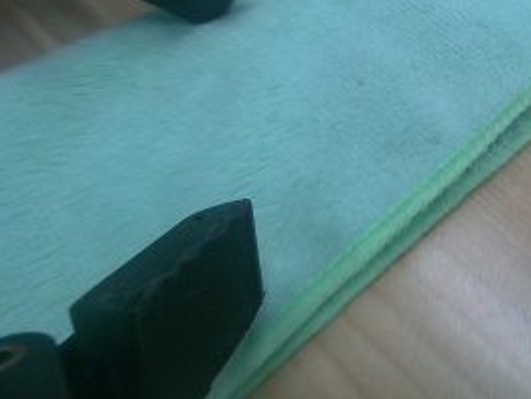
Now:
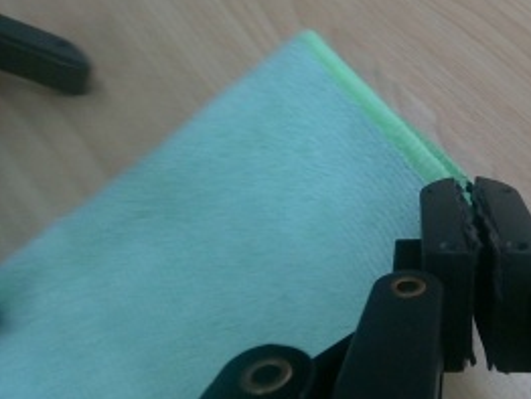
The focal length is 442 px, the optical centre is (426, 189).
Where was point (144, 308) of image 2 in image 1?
[214, 109]
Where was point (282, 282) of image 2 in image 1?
[355, 78]
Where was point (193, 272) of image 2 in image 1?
[261, 77]
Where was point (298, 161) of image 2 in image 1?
out of view
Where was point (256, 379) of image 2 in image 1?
on the gripper
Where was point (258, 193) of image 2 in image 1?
[319, 12]
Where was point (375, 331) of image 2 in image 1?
on the gripper
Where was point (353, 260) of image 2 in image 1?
[424, 56]
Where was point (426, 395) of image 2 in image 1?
on the gripper
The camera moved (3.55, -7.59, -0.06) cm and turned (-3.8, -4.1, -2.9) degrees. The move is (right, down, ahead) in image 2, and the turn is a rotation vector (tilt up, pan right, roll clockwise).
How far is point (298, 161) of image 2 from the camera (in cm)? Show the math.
Match in image 1: out of view, so can't triangulate
Depth ≈ 15.5 cm
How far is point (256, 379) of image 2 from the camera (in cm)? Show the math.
Match in image 1: it moves with the camera, so can't triangulate
Depth ≈ 5.4 cm
